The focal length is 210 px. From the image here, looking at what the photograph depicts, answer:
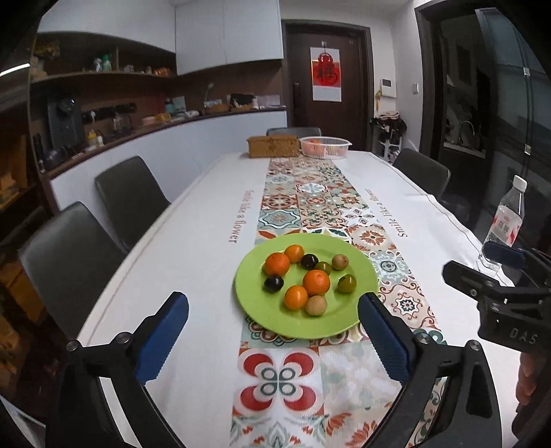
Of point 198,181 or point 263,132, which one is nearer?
point 198,181

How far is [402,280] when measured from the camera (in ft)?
1.027

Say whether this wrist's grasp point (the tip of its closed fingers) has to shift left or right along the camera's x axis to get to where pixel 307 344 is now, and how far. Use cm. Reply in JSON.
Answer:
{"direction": "right", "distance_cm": 4.4}

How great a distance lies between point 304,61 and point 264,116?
0.922 m

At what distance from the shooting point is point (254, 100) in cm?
181.2

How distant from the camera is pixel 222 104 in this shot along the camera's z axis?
1.778 m

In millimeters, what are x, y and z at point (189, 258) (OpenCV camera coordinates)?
(-166, 48, 399)

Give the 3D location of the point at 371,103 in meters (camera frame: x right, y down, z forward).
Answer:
(1.079, -1.436, 1.819)

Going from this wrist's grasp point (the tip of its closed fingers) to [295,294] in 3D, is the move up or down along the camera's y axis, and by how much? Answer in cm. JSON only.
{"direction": "down", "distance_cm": 4.6}

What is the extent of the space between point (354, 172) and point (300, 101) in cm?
175.0

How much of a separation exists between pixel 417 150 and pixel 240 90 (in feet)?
6.097

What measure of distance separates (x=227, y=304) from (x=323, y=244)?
0.201m

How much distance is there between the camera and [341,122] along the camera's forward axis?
2.127 metres

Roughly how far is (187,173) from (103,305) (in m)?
1.574

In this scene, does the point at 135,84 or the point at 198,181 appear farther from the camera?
the point at 135,84

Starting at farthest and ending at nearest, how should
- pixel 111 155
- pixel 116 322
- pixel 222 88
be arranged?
pixel 222 88, pixel 111 155, pixel 116 322

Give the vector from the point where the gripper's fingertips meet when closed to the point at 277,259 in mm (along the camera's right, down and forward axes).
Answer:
(7, 4, 197)

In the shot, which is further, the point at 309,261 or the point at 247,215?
the point at 247,215

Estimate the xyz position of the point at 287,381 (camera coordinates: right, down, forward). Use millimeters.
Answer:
(17, 169, 201)

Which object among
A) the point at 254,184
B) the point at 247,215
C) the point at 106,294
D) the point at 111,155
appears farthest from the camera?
the point at 111,155

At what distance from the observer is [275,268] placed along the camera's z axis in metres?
0.321

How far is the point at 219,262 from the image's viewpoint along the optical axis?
385 millimetres

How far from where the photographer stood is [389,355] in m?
0.071

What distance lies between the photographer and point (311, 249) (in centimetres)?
38.5

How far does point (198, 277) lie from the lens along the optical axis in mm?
355

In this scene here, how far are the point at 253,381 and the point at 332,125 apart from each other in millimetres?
2524

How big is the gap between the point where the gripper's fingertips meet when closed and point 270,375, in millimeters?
153
